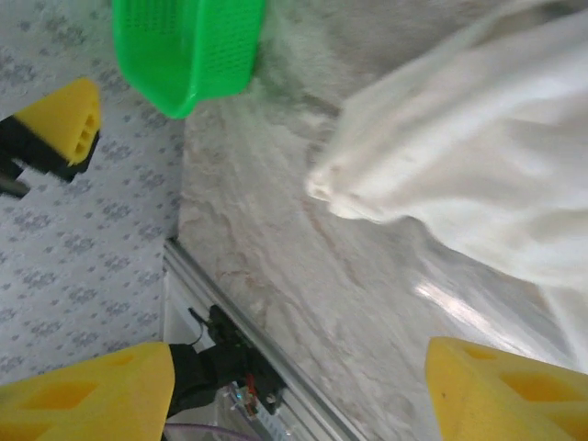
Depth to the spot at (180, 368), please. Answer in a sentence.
Along the camera's viewing axis, the spot at (180, 368) is 48.5 centimetres out.
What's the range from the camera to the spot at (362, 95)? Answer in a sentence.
Looking through the camera, the spot at (362, 95) is about 28.3 centimetres away.
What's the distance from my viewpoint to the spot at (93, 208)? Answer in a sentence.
The spot at (93, 208) sits 63.0 centimetres from the camera.
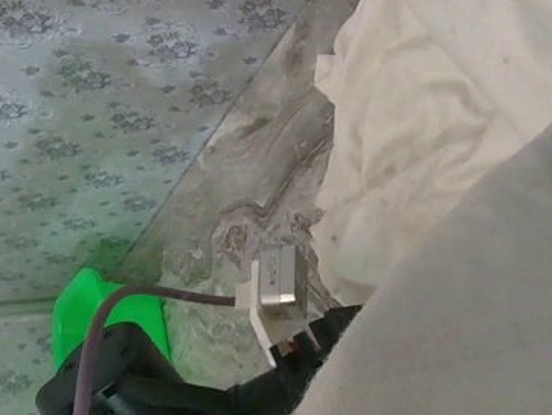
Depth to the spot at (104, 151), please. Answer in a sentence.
Along the camera's viewing axis, the spot at (104, 151) is 67.9 centimetres out.
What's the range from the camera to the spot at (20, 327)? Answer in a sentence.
Looking through the camera, the spot at (20, 327) is about 96.8 centimetres away.
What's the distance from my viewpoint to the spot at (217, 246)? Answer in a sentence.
The spot at (217, 246) sits 69.4 centimetres from the camera.
